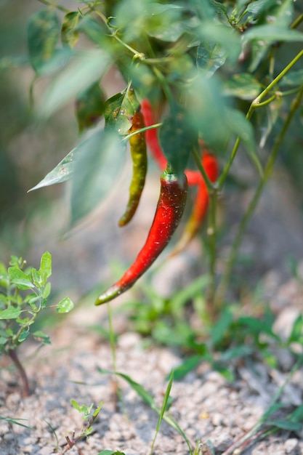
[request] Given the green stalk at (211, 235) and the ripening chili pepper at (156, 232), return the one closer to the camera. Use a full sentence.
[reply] The nearer to the camera, of the green stalk at (211, 235) and the ripening chili pepper at (156, 232), is the ripening chili pepper.
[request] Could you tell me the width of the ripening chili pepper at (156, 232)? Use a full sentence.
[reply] From the image, the width of the ripening chili pepper at (156, 232) is estimated at 0.4 inches.
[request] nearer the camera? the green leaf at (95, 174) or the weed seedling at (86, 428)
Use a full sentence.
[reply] Between the green leaf at (95, 174) and the weed seedling at (86, 428), the one more in the foreground is the green leaf.
